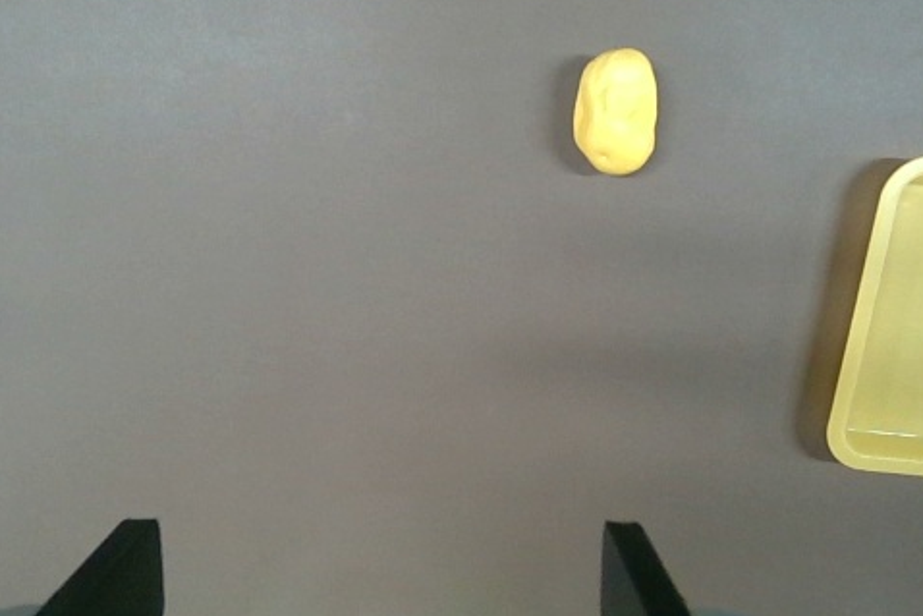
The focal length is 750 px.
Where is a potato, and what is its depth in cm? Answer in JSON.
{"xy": [618, 111], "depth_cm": 51.6}
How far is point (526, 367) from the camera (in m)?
0.60
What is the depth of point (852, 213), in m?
0.56
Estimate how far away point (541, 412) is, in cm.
61.0
